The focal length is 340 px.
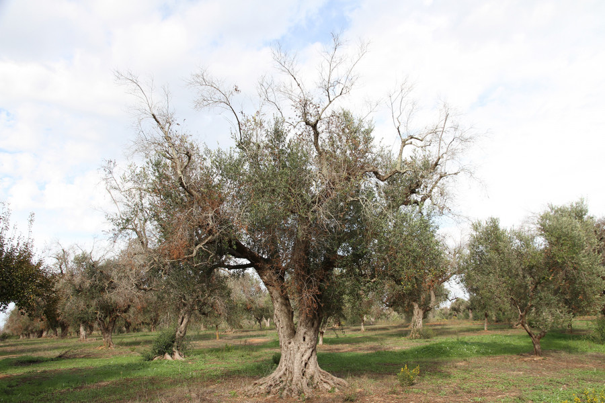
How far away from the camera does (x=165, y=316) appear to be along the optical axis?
27.4 m

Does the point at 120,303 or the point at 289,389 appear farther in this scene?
the point at 120,303

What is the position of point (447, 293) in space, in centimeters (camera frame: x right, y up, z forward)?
(1911, -1219, 4500)

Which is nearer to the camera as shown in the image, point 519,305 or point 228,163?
point 228,163

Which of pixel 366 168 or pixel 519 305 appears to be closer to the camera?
pixel 366 168

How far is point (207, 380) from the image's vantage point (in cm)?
1552

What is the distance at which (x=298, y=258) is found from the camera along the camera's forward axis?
11.7m

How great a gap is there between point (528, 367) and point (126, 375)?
2035 cm

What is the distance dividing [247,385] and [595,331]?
24.4m

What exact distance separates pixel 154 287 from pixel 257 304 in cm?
3957

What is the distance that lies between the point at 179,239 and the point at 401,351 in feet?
65.4

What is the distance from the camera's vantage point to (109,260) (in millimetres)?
31844

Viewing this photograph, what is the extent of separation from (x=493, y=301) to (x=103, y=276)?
32.2 meters

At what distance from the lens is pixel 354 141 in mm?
12281

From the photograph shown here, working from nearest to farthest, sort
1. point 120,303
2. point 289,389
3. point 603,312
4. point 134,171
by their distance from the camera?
point 289,389, point 134,171, point 603,312, point 120,303

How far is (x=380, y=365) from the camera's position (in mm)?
18984

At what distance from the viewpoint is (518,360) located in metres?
19.3

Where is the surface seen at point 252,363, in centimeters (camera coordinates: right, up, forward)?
(-306, -988, 2084)

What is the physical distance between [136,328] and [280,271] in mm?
74455

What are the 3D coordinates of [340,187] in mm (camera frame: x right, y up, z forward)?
(1231, 447, 11055)

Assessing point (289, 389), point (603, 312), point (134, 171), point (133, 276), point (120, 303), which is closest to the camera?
point (289, 389)

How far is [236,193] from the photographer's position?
1198cm

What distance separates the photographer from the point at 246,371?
17.5 metres
